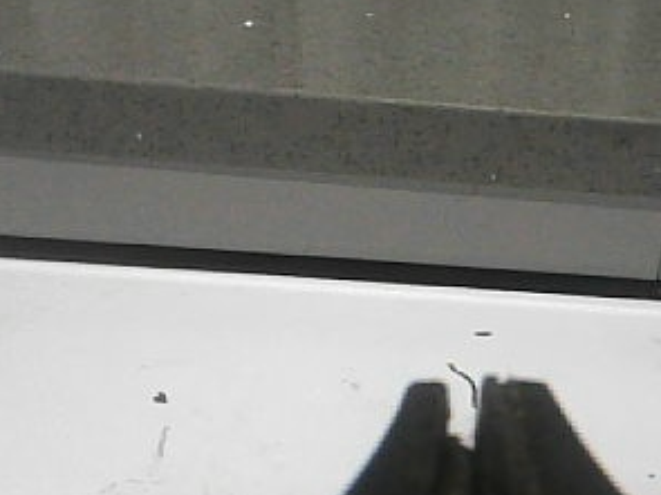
In this image, the depth of the point at <39, 59> is roughly 55.0 centimeters.
From the viewpoint of this photo, the point at <337, 135> is 52.3 centimeters away.
Seen from the camera, the point at <534, 234> lies at a depth of 53.8 centimeters.
The point at <14, 482> has a depth from the camera of 41.4 centimeters.
